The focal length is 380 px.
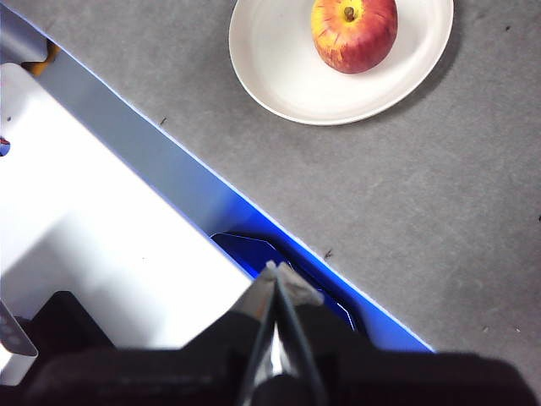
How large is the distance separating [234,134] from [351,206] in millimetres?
134

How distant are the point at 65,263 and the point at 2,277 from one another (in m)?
0.078

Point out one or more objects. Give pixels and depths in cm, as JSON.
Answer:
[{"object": "apple", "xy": [355, 32], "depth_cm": 29.8}, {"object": "counter", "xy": [406, 211], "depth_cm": 31.4}]

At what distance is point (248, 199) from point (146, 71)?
7.51 inches

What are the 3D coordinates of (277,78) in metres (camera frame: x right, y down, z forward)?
(0.000, -0.120, 0.371)

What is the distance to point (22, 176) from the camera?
1.388 feet

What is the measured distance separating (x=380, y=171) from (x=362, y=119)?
2.02 inches

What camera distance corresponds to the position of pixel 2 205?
421 millimetres

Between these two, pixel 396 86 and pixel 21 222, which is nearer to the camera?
pixel 396 86

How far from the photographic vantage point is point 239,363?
0.068 metres

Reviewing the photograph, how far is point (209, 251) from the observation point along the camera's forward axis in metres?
0.350

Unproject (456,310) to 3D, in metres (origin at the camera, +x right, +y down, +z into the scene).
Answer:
(0.134, 0.082, 0.288)

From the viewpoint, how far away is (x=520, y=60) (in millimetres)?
318

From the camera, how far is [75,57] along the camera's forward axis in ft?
1.454

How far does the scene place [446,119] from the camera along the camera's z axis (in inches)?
12.70

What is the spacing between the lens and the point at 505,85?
1.039ft

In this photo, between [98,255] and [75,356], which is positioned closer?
[75,356]

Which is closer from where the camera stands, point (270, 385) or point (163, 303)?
point (270, 385)
